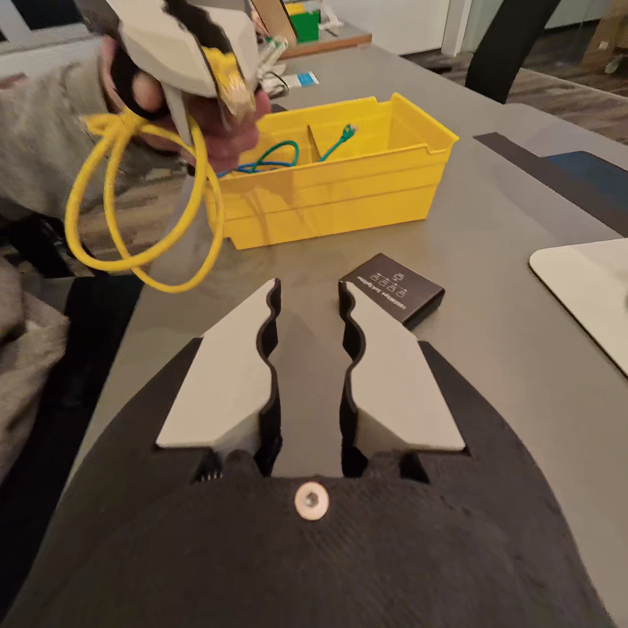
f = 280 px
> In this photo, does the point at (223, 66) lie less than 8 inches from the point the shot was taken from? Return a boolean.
True
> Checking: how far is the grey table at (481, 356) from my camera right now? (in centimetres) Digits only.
24.5
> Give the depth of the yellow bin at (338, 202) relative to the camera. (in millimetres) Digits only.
340
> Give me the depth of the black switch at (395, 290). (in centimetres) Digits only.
26.9
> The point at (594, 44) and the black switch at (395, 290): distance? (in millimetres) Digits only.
4599
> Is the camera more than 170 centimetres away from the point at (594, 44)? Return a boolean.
True
